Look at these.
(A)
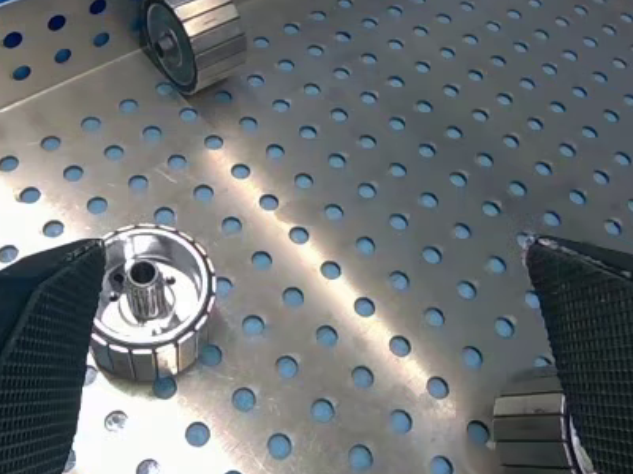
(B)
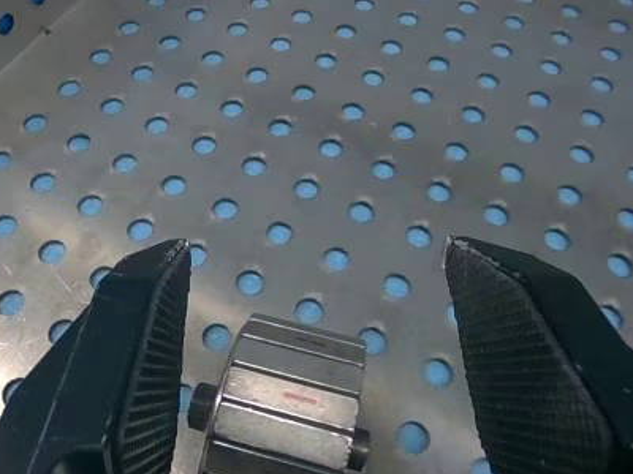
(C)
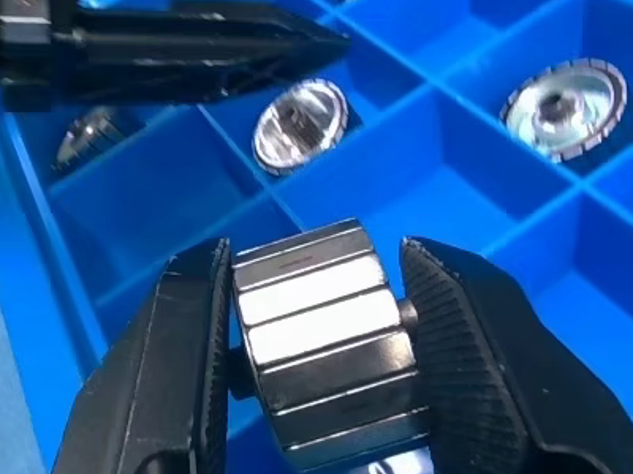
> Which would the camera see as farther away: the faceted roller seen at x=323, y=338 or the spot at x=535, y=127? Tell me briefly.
It would be the spot at x=535, y=127.
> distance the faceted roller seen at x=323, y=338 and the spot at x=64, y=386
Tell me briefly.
I'd say 0.07 m.
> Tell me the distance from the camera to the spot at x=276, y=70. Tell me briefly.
Looks like 0.16 m.
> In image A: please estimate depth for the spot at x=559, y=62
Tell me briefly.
0.29 m.
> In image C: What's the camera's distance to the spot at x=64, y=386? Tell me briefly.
About 0.13 m.
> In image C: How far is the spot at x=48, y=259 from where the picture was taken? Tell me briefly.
0.16 m.
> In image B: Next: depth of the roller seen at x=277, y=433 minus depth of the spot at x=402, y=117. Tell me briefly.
Depth difference is -0.09 m.
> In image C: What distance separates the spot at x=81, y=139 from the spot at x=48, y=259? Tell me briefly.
I get 0.06 m.
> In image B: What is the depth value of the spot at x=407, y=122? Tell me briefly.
It's about 0.20 m away.
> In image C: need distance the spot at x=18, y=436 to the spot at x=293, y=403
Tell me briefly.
I get 0.15 m.
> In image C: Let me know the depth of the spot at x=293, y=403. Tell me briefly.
The camera is 0.09 m from the spot at x=293, y=403.
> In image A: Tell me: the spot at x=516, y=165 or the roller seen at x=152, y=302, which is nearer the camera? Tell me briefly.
Closer: the roller seen at x=152, y=302
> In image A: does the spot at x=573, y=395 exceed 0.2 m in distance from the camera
Nope
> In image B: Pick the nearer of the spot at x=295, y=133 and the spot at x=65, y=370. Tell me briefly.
The spot at x=65, y=370 sits closer.
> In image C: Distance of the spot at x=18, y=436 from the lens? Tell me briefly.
0.19 m or so.
